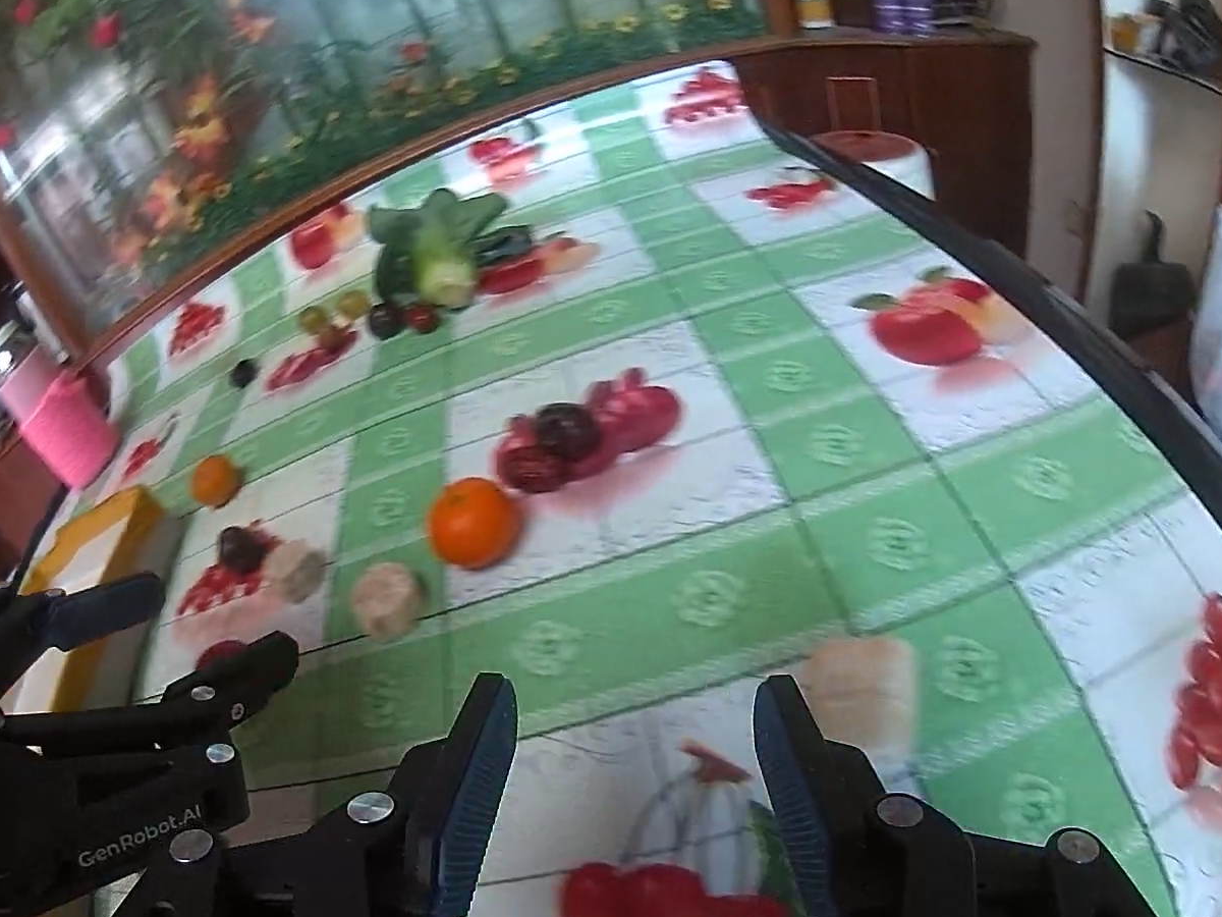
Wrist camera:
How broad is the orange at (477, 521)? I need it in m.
approximately 0.035 meters

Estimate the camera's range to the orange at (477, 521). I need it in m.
approximately 0.225 meters

